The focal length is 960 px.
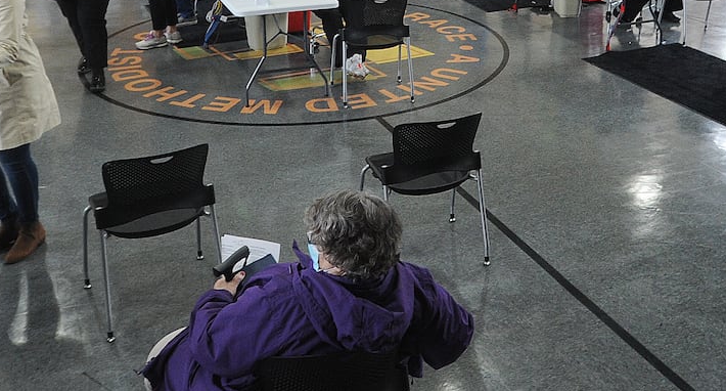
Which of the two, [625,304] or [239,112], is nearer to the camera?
[625,304]

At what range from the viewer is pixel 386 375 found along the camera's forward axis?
276cm

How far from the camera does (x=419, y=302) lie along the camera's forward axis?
9.13ft

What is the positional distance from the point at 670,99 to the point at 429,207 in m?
2.56

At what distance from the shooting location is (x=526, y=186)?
552cm

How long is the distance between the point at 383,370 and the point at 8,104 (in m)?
2.51

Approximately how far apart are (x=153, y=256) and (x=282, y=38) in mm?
3755

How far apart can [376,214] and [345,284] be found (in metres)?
0.20

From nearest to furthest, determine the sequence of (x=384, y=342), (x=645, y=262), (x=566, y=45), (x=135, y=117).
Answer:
(x=384, y=342)
(x=645, y=262)
(x=135, y=117)
(x=566, y=45)

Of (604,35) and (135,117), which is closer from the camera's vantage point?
(135,117)

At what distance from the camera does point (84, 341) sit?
4.23 meters

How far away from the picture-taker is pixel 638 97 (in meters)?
6.95

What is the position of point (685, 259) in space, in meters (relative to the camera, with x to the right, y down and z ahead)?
(1.60, 0.32, 4.62)

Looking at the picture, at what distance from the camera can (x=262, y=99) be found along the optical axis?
23.4 feet

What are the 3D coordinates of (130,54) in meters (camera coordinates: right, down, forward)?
(-1.89, -1.18, 8.32)

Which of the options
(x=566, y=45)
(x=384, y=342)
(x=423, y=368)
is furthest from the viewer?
(x=566, y=45)

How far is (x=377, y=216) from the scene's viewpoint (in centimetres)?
258

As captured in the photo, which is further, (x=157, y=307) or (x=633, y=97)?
(x=633, y=97)

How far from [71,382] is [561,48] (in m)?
5.52

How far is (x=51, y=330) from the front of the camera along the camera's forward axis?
170 inches

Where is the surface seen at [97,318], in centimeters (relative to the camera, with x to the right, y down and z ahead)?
(-111, 52, 439)

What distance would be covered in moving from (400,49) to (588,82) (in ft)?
5.89

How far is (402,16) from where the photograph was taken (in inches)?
262
